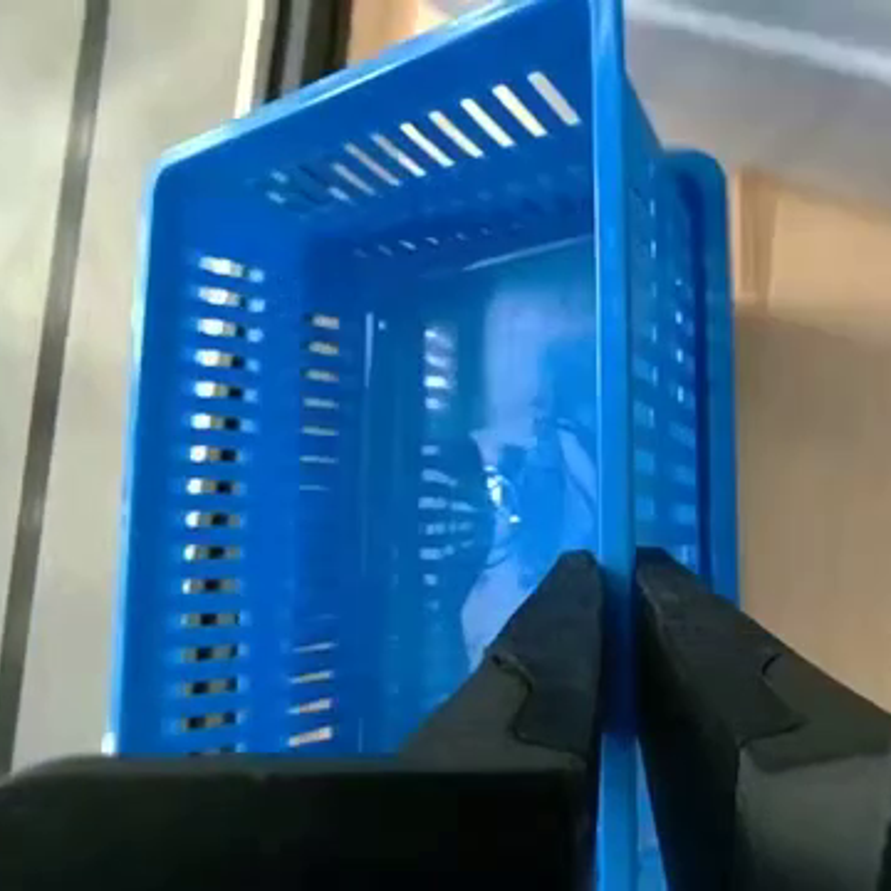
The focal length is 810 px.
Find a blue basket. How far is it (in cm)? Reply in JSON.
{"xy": [429, 399], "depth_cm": 19.4}
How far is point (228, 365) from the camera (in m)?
0.185
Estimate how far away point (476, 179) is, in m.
0.170
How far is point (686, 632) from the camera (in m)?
0.078
